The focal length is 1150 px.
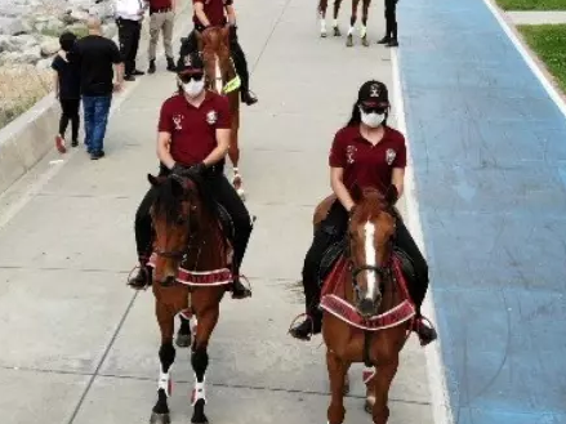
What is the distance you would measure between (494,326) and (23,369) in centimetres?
402

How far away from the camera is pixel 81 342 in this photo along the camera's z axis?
9499 millimetres

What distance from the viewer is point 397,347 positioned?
23.8 ft

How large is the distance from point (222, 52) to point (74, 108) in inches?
127

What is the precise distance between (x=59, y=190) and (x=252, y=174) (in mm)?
2340

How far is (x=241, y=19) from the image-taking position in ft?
79.9

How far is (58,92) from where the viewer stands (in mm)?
14466

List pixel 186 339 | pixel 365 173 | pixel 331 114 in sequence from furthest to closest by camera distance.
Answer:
pixel 331 114
pixel 186 339
pixel 365 173

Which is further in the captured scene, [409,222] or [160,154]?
[409,222]

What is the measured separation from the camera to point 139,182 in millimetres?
13616

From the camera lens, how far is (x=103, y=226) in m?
12.2

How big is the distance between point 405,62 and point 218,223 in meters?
13.3

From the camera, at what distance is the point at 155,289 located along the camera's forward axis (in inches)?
309

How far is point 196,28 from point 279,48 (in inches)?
263

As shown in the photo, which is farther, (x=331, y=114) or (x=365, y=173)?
(x=331, y=114)

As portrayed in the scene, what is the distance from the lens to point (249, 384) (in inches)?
354

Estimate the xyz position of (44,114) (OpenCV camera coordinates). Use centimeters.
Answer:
(-318, -131, 1507)

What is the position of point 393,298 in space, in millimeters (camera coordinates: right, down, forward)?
(660, 520, 7097)

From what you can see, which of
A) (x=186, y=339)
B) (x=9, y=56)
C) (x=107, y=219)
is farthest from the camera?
(x=9, y=56)

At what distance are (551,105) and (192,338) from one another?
1055 centimetres

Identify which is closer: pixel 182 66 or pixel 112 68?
pixel 182 66

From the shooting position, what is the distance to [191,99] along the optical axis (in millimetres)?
8688

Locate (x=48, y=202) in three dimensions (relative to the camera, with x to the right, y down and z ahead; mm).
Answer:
(-2676, -100, 12927)
